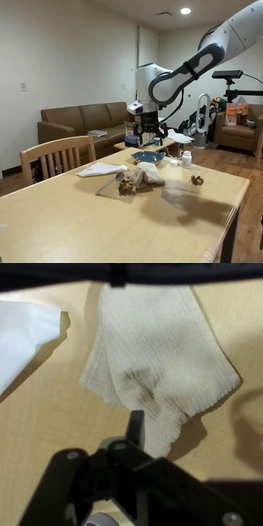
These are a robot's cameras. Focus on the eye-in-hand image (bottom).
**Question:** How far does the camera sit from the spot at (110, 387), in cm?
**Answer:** 33.1 cm

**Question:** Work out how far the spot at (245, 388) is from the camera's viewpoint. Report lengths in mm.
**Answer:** 333 mm

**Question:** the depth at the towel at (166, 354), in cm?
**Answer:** 30.8 cm

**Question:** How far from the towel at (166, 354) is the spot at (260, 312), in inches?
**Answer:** 5.2 in

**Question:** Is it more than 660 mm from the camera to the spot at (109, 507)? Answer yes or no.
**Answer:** no

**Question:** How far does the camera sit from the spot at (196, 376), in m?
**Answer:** 0.313 m

